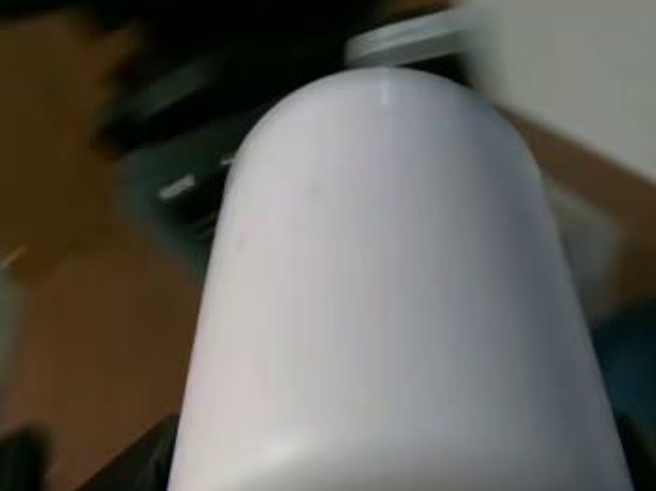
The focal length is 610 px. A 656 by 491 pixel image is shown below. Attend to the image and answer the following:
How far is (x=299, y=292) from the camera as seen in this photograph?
82 millimetres

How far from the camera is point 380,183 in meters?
0.091

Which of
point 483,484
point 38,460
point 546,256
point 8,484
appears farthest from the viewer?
point 38,460

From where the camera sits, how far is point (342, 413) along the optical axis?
0.069m

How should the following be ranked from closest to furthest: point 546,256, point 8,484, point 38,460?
point 546,256 → point 8,484 → point 38,460

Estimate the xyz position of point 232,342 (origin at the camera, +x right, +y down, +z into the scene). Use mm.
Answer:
(-13, 13, 84)

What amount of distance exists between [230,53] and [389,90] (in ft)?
0.323

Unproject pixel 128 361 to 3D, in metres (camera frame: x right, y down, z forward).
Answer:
(-0.231, 0.135, 0.730)

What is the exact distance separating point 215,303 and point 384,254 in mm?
28

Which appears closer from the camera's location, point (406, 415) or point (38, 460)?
point (406, 415)

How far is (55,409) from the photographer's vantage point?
701 millimetres

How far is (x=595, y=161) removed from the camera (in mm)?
757

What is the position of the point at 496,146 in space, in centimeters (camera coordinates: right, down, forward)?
(2.9, -1.7, 10.3)

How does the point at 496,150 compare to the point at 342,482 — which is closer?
the point at 342,482

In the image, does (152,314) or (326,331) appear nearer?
(326,331)

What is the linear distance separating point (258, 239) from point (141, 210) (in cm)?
10.5

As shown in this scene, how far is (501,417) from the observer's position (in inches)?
2.69

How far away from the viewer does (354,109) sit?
103 millimetres

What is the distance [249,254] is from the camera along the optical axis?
0.306 feet

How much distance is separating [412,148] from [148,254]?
0.871 metres

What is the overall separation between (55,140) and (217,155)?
2.681 ft

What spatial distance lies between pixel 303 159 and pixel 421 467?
54 millimetres

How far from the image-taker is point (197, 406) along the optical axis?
8.3 centimetres
